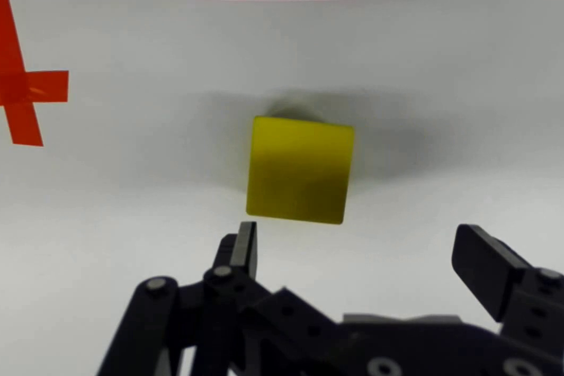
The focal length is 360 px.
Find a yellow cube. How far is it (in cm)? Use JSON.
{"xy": [301, 150], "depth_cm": 17.8}
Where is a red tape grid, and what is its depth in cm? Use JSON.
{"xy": [16, 88], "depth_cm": 22.2}
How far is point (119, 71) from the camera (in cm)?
22.0
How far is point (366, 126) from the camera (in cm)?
22.5
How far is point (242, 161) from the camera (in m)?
0.229
